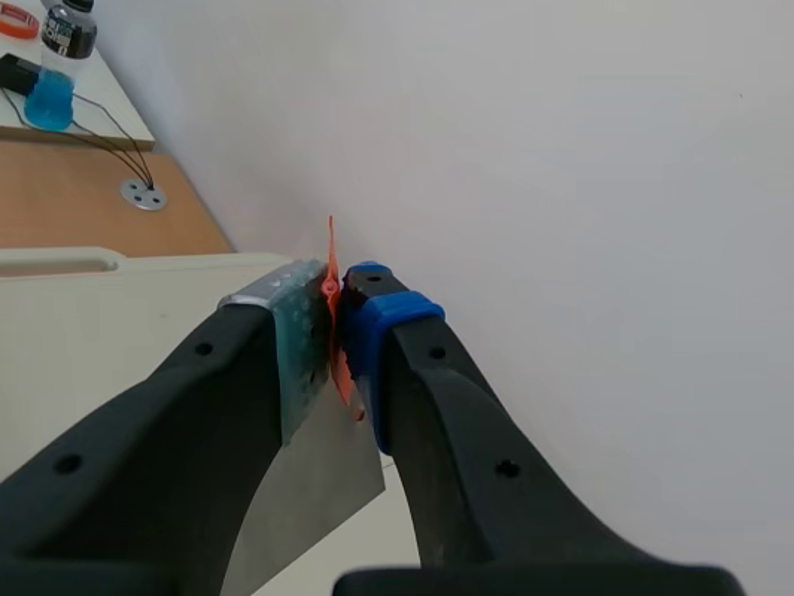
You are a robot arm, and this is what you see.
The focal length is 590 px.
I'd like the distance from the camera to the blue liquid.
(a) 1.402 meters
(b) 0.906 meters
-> (b) 0.906 meters
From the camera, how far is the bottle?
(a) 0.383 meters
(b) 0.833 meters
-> (b) 0.833 meters
